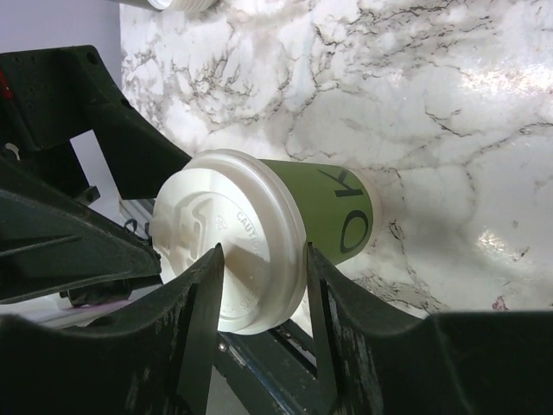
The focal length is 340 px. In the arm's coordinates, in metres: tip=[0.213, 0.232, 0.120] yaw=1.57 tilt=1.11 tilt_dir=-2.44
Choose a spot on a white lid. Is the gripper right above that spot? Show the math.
White lid: pixel (227, 199)
Spot straight below the gripper: (264, 254)
Offset right in the image: about -0.009 m
Offset up in the image: about 0.025 m
Image right, in the arm's axes = (cos(yaw), sin(yaw)) = (cos(1.57), sin(1.57)) = (0.001, 1.000)
Image up, in the arm's axes = (-sin(yaw), cos(yaw)) = (-1.000, 0.001)
Move = offset right * image right + offset up * image up = -0.009 * (0.001, 1.000) + 0.025 * (-1.000, 0.001) = (-0.025, -0.009) m
Target = tip + move = (0.213, 0.232) + (-0.025, -0.009) = (0.188, 0.223) m
Distance to move = sqrt((-0.025)^2 + (-0.009)^2) = 0.027 m
Lined up (within 0.02 m)? 0.027 >= 0.02, so no
